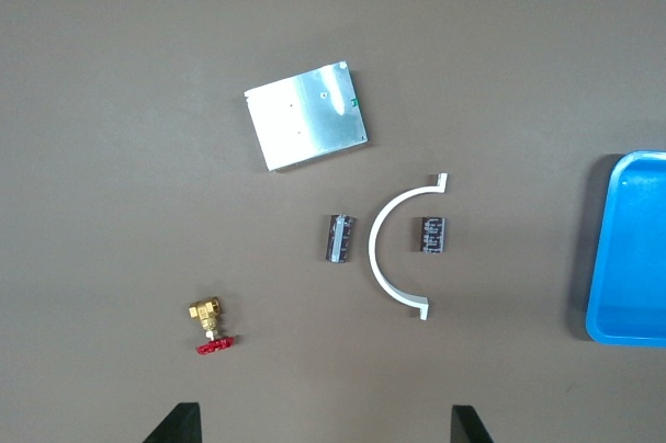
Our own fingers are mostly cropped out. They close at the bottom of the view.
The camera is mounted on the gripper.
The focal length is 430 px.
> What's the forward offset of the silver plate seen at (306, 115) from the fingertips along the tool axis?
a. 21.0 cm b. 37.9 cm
b
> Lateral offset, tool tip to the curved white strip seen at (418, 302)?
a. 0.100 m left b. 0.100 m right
b
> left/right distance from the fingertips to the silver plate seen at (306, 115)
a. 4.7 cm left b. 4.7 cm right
a
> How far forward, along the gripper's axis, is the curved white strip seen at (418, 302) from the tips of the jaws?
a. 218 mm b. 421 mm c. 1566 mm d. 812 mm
b
